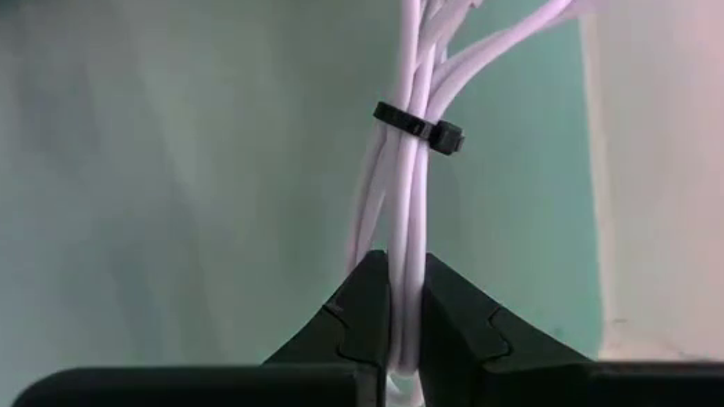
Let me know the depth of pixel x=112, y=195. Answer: Depth: 11.5 centimeters.
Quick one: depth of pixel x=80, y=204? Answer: I'd say 11.4 centimeters.
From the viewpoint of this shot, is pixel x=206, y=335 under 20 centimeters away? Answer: yes
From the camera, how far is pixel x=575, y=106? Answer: It's roughly 13.4 centimeters from the lens.
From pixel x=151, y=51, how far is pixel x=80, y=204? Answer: Roughly 4.3 centimeters.
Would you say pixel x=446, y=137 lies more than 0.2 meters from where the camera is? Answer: no
